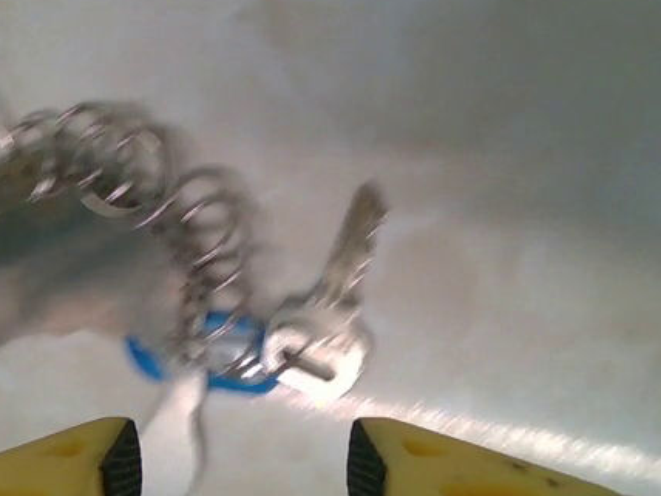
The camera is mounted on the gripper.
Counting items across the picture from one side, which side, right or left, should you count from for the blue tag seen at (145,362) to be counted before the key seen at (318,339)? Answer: left
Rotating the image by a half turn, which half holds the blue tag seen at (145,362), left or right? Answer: right
